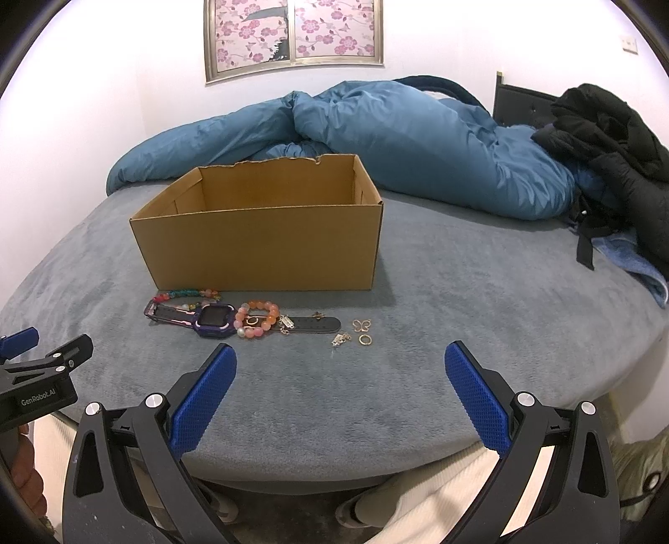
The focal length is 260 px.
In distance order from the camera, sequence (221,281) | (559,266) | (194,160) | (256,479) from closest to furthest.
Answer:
(256,479) < (221,281) < (559,266) < (194,160)

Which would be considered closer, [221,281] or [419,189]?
[221,281]

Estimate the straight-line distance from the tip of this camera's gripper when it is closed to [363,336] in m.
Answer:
0.121

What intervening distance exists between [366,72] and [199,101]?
131.9cm

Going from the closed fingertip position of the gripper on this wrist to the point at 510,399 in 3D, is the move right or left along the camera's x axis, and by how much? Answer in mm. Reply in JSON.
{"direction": "right", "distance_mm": 53}

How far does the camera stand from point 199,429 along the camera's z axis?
0.209 feet

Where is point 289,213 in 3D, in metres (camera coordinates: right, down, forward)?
(-0.049, -0.058, 0.233)

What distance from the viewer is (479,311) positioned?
0.888ft

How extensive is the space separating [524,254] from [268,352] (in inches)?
16.86

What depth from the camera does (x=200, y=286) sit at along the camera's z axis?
0.287 meters

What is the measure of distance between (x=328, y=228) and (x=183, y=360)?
0.196 m

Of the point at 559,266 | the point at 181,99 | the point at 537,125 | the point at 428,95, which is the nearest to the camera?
the point at 559,266

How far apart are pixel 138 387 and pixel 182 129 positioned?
2.852ft

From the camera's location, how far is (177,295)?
28.2 cm

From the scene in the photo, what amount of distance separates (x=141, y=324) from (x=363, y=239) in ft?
0.926

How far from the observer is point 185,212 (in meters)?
0.361

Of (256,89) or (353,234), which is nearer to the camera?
(353,234)

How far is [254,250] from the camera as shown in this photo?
25.7 cm

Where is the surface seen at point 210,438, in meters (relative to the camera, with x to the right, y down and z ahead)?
(-0.104, 0.130, 0.155)

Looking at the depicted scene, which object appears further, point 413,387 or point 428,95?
point 428,95

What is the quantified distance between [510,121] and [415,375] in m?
1.532

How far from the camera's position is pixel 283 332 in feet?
0.809

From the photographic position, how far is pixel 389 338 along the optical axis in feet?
0.804

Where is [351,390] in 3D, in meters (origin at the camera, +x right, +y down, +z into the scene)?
(0.008, 0.096, 0.200)

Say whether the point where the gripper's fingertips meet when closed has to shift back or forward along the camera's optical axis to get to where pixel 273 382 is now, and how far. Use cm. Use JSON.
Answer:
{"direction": "forward", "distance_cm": 7.2}

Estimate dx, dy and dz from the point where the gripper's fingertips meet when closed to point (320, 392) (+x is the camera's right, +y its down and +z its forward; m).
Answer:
(-0.018, 0.060, 0.068)

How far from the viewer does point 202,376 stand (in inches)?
3.00
